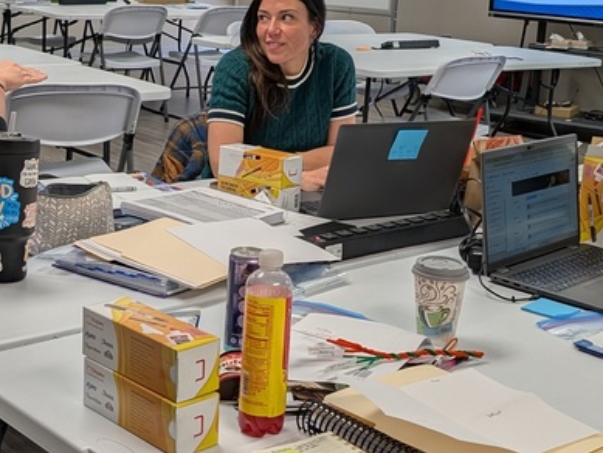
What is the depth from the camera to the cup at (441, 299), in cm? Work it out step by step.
Edge pixels: (444, 255), (424, 340)
True span across the line of sight ≈ 14.1 cm
Apparent span = sqrt((444 - 424)^2 + (340 - 255)^2) = 87 px
Focal length ≈ 1100 px
Distance from the camera = focal length * true span / apparent span = 1100 * 14.1 / 87 = 178.3 cm
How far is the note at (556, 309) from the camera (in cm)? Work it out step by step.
Edge pixels: (524, 304), (582, 314)
True span across the line of sight ≈ 10.2 cm
Apparent span = sqrt((582 - 524)^2 + (314 - 304)^2) = 59 px
Distance from the camera = focal length * true span / apparent span = 1100 * 10.2 / 59 = 190.2 cm
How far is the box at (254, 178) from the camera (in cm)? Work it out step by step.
Edge pixels: (217, 168), (302, 184)
True span across the line of sight ≈ 19.7 cm
Apparent span = sqrt((302 - 217)^2 + (184 - 168)^2) = 86 px
Distance from the camera = focal length * true span / apparent span = 1100 * 19.7 / 86 = 252.0 cm
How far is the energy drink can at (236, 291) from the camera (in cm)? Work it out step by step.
Edge pixels: (246, 247), (229, 351)
True span across the line of sight ≈ 16.3 cm
Apparent span = sqrt((246 - 229)^2 + (351 - 247)^2) = 105 px
Distance from the camera = focal length * true span / apparent span = 1100 * 16.3 / 105 = 170.8 cm
